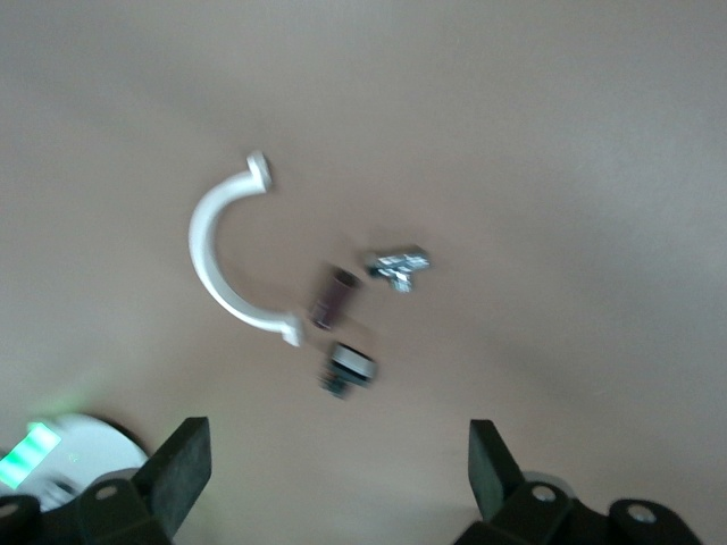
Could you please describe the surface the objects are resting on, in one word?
Plain

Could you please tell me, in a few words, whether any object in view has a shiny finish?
Yes, one does.

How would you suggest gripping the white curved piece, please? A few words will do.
Gently, across its curved bar.

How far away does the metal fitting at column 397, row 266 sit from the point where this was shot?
17.2 inches

